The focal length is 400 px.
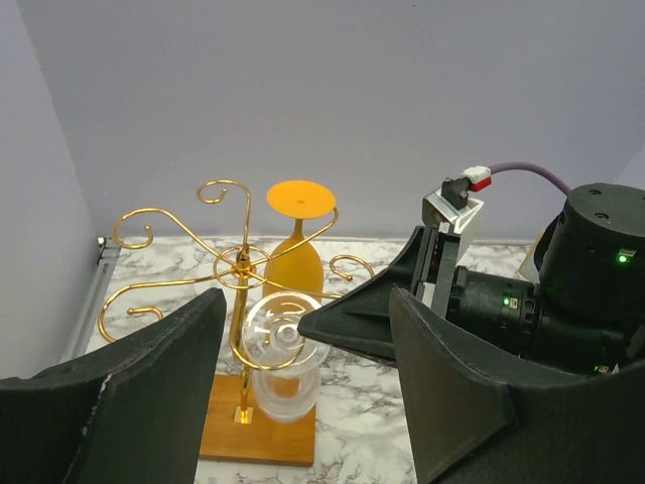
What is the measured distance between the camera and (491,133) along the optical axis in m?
0.808

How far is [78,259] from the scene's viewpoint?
73.6 centimetres

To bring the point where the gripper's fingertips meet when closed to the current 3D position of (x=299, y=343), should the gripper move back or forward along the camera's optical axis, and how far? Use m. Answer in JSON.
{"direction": "forward", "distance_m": 0.154}

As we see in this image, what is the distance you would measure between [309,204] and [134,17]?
42.0 cm

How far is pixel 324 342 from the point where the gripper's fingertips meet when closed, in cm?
15.1

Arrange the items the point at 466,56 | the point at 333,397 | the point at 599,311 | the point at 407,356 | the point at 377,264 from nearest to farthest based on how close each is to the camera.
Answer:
1. the point at 407,356
2. the point at 599,311
3. the point at 333,397
4. the point at 466,56
5. the point at 377,264

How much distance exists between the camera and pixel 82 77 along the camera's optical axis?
2.043 ft

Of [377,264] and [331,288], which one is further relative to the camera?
[377,264]

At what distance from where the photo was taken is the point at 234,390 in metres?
0.599

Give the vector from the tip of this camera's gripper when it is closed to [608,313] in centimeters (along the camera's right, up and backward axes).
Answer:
(17.0, -1.9, -7.6)

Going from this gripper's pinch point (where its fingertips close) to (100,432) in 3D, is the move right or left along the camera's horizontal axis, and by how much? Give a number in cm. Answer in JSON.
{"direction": "left", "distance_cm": 3.1}

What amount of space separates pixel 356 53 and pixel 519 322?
55.2cm

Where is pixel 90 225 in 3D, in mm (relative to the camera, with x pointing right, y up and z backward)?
(-479, 44, -796)

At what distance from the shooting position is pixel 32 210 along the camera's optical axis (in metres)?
0.576

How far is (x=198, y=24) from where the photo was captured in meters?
0.595

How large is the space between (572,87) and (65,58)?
89.8 cm

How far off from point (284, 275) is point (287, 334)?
173mm

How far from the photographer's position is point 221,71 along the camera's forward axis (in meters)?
0.646

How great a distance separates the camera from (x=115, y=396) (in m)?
0.071

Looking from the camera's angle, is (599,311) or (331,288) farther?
(331,288)

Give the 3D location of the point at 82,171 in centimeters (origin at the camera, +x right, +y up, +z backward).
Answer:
(-45.6, 14.0, -73.2)

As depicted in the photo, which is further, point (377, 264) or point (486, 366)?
point (377, 264)

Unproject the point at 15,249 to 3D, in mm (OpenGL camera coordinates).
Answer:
(-423, -4, -532)

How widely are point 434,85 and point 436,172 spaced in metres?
0.201

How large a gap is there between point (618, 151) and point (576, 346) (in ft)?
2.882

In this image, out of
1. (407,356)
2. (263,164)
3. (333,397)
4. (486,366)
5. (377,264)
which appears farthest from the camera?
(377,264)

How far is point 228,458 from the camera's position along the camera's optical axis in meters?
0.537
